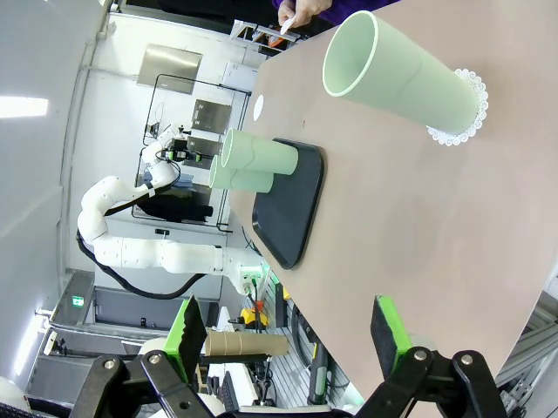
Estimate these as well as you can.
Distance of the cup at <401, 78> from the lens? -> I'd say 0.24 m.
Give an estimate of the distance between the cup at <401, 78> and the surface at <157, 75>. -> Straight line: 4.44 m.
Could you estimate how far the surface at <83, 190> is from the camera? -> 3.88 m, roughly.
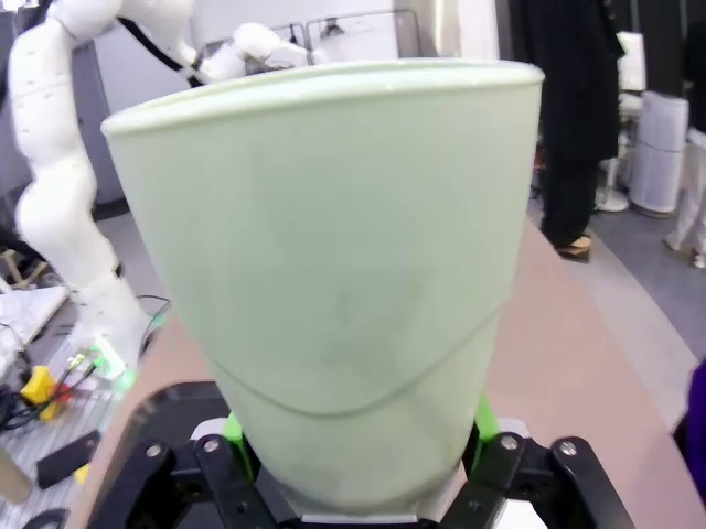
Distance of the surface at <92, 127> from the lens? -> I'd say 3.71 m.
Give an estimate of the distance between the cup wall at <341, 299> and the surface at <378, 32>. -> Straight line: 3.93 m.
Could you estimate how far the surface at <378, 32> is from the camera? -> 3.24 m, roughly.
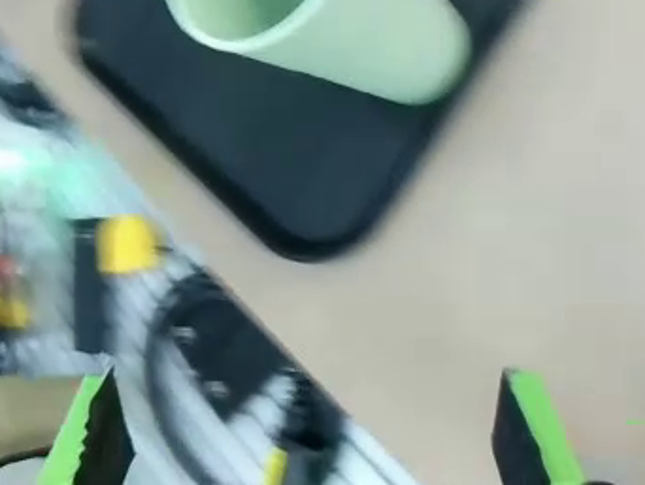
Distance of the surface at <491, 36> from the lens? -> I'd say 0.36 m.
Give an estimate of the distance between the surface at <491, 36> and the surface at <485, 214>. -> Straight line: 0.10 m.
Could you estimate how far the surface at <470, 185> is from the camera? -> 0.37 m, roughly.
